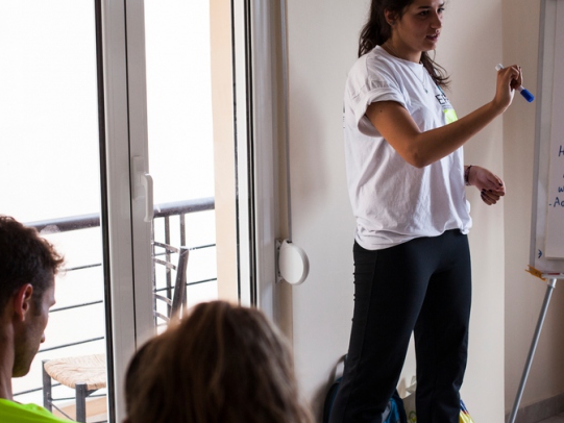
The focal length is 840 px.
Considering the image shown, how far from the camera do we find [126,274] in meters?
2.24

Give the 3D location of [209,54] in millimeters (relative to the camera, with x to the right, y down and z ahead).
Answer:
(-212, -456, 2447)

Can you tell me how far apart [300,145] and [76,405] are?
0.95 m

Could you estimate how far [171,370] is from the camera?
0.74 m

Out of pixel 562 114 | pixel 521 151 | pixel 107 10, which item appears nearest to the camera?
pixel 107 10

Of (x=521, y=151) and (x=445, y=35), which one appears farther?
(x=521, y=151)

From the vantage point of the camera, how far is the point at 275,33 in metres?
2.40

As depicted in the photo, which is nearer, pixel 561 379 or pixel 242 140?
pixel 242 140

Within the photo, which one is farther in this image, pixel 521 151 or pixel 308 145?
pixel 521 151

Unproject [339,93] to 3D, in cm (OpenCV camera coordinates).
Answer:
(17, -36, 253)

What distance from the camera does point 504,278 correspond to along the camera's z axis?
3.14 m

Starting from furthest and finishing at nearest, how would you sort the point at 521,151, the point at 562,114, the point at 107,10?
the point at 521,151 → the point at 562,114 → the point at 107,10

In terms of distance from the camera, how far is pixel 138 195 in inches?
88.0

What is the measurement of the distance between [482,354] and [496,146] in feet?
2.42

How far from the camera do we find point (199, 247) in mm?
2453

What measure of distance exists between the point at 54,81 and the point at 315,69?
29.8 inches

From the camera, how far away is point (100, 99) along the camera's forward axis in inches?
86.2

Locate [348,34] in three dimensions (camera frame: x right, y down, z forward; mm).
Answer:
(200, -531, 2524)

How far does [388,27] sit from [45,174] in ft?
3.20

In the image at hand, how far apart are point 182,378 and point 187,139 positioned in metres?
1.70

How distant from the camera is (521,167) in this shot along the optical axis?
3310 millimetres

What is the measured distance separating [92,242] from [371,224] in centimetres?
73

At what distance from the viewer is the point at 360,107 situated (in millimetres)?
2146
